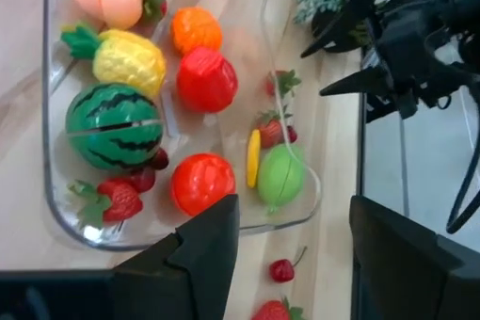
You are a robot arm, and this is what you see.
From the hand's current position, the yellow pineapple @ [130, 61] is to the left.
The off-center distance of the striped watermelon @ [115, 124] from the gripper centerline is 0.11 m to the left.
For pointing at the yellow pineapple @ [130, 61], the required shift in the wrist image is up.
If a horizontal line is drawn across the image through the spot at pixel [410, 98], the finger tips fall below it.
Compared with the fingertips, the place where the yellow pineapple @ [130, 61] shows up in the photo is higher.
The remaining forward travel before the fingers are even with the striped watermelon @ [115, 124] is 0.09 m.
